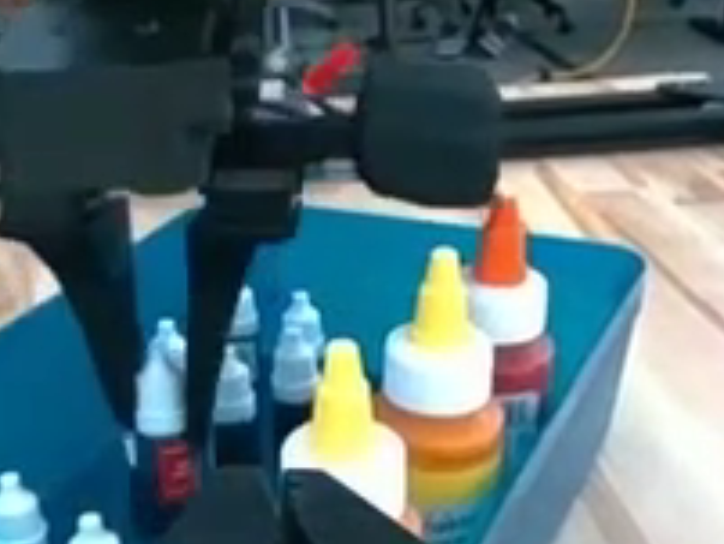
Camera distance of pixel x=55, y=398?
Close to 41.0 centimetres.
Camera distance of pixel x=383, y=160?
Close to 30.3 centimetres.
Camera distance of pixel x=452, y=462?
Close to 30.1 centimetres.
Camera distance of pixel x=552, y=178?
Close to 72.8 centimetres.
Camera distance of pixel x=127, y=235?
Close to 34.0 centimetres.
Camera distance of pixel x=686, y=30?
Close to 400.1 centimetres.
